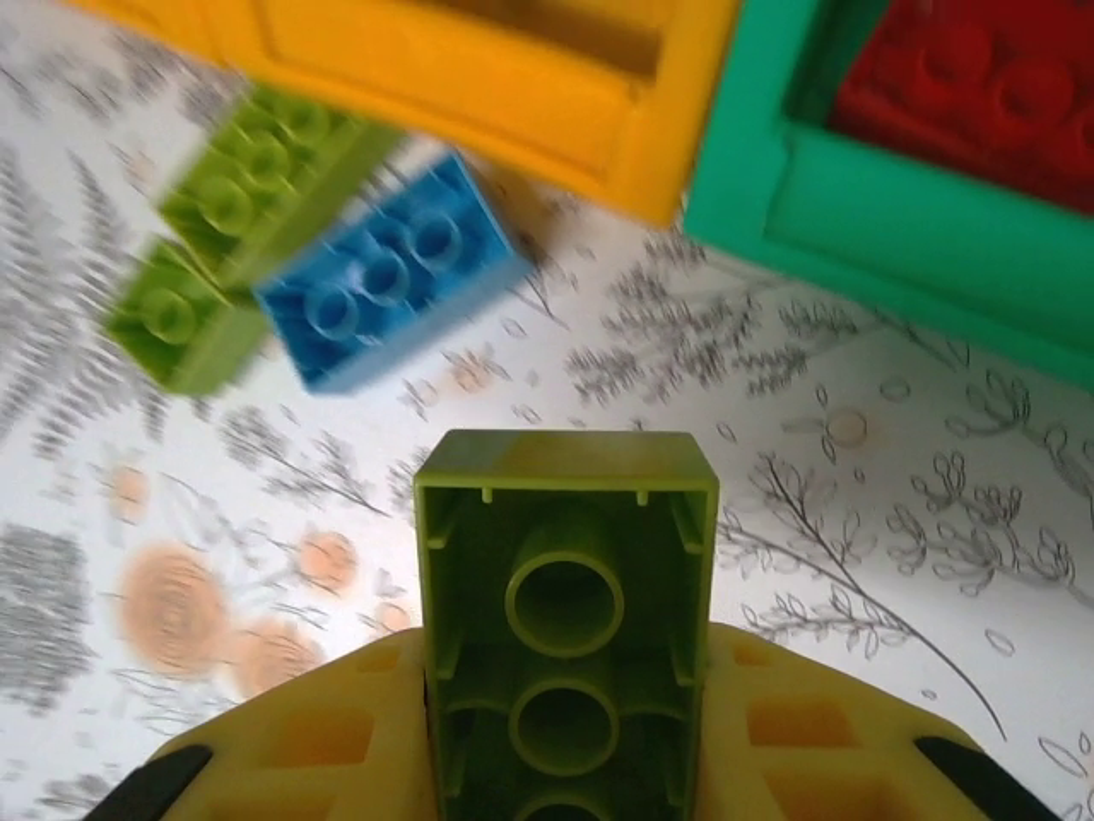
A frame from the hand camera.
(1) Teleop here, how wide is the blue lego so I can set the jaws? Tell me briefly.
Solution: Maybe 3.4 cm.
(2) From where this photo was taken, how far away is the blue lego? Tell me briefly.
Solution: That's 16.4 cm.
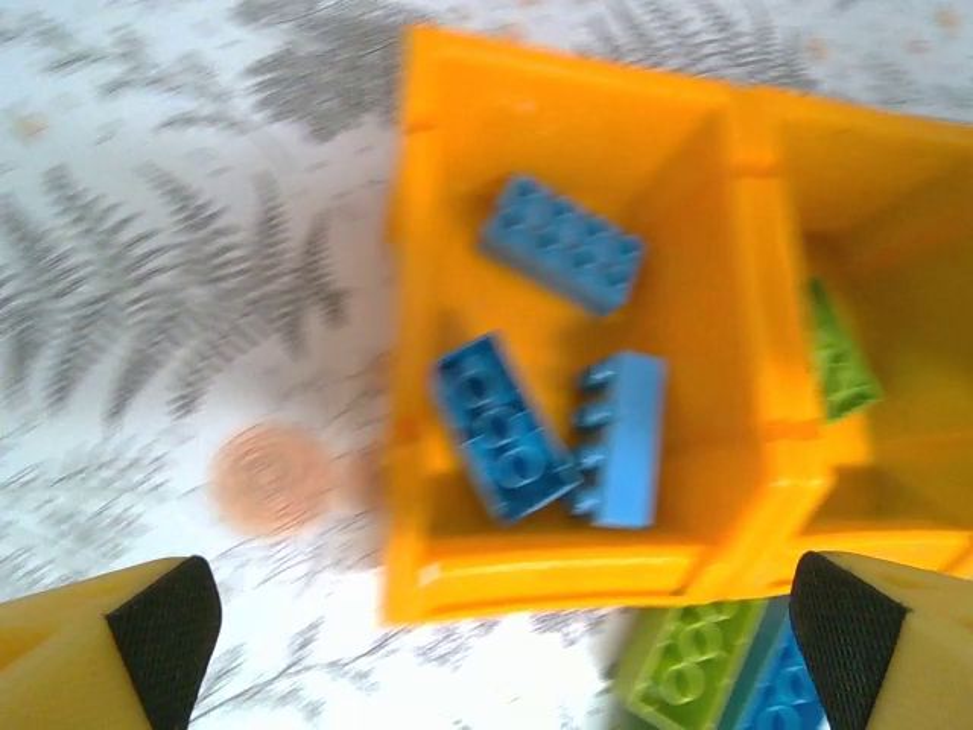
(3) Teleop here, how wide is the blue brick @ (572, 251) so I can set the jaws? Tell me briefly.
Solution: Maybe 3.4 cm.
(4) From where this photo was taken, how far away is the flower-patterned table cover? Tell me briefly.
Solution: That's 23.3 cm.
